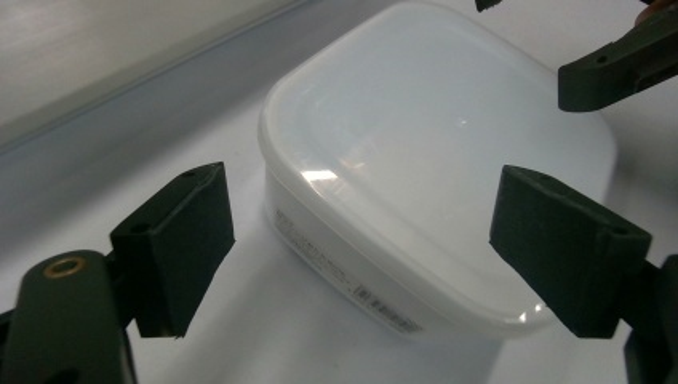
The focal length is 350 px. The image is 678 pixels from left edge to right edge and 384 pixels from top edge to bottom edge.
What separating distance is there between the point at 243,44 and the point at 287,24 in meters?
0.035

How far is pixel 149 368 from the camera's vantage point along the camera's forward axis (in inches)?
4.66

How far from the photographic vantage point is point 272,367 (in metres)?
0.128

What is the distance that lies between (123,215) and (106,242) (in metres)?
0.013

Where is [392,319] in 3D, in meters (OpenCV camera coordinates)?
(0.023, 0.052, 0.141)

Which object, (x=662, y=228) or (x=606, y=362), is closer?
(x=606, y=362)

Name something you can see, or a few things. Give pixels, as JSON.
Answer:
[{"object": "container", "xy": [432, 151]}]

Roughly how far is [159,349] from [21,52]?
0.143m

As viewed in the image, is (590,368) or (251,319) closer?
(251,319)

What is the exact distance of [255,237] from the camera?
0.151m

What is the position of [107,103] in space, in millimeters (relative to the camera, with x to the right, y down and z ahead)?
(-111, -43, 167)

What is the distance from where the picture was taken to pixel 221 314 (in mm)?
133

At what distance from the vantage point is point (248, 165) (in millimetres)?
168

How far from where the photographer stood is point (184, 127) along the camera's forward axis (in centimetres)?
17.0

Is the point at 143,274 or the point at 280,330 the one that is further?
the point at 280,330

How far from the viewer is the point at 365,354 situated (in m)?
0.139

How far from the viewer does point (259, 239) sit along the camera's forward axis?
151 mm

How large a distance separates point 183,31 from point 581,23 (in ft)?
1.136
